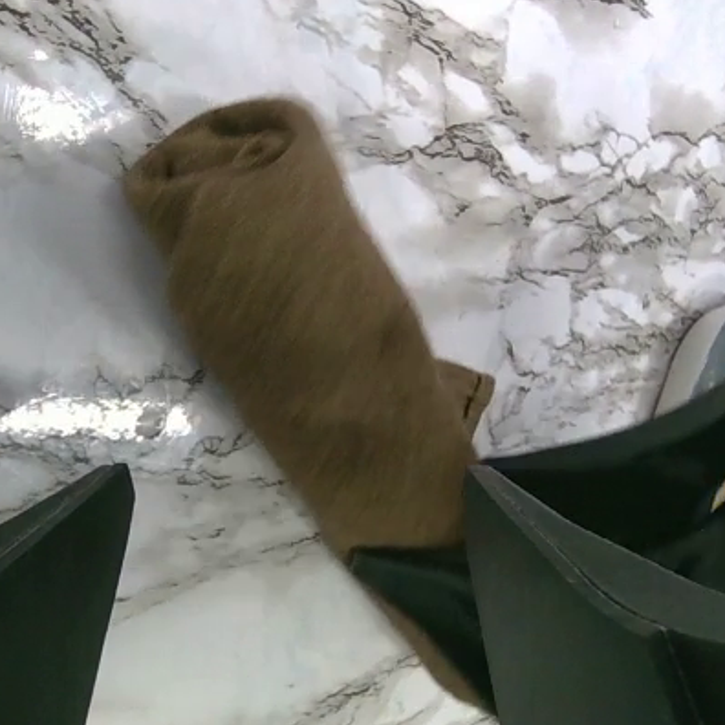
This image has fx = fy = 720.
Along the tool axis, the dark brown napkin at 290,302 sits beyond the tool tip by 4.6 centimeters.
